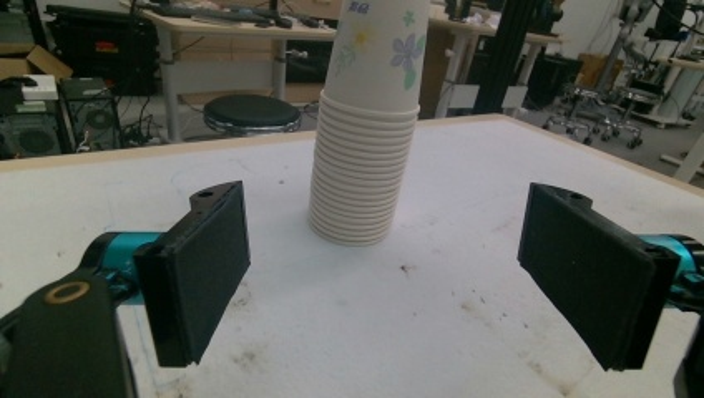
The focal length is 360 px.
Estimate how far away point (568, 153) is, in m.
0.575
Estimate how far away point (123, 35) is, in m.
2.213
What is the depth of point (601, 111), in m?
3.736
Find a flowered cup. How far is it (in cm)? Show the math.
Pixel: (372, 82)
Endpoints: (335, 47), (422, 58)
Size in the image = √((422 − 335)² + (58 − 47)²) = 88 px
Real size ≈ 5.6 cm
Depth = focal length × real size ÷ size in the image = 360 × 5.6 ÷ 88 = 22.9 cm
